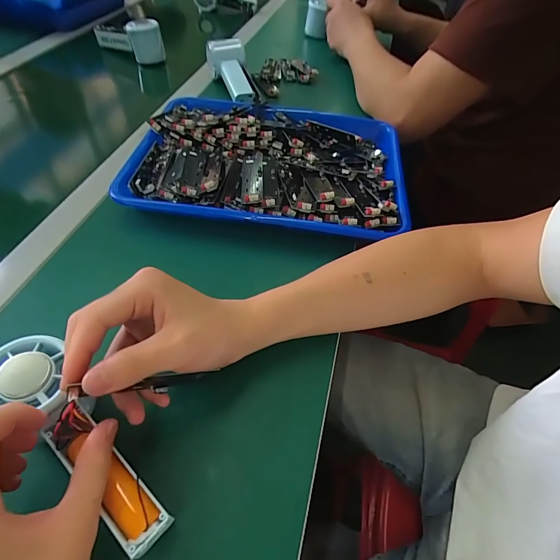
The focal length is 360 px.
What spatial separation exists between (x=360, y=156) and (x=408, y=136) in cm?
10.7

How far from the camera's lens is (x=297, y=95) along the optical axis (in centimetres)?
66.1

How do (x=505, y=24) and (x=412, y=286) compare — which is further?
(x=505, y=24)

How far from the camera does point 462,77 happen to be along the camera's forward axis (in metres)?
0.45

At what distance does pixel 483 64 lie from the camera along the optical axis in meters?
0.44

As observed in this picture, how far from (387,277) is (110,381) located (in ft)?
0.73

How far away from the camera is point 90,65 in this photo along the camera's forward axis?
33.26 inches

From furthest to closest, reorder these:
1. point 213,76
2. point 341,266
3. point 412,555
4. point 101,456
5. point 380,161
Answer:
point 213,76, point 380,161, point 412,555, point 341,266, point 101,456

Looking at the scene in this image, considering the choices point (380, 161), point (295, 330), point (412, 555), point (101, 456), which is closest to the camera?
point (101, 456)

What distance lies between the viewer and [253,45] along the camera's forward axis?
0.75m

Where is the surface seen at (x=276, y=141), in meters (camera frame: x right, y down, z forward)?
(-0.004, -0.178, 0.458)

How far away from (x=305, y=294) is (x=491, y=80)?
0.40m

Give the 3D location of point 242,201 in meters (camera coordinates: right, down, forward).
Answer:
(-0.041, -0.086, 0.388)

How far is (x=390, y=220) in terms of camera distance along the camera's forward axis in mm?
383

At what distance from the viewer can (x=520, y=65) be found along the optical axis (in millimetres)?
431

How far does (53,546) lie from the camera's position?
0.552ft

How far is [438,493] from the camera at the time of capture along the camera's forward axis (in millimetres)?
413

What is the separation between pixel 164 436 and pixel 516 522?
28.3 cm

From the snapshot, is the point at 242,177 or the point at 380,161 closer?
the point at 242,177

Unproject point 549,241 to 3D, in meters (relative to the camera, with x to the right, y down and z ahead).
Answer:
(0.193, -0.028, 0.255)

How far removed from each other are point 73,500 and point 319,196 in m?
0.33

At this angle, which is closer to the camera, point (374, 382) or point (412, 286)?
point (412, 286)

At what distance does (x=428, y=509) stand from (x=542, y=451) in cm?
18.6
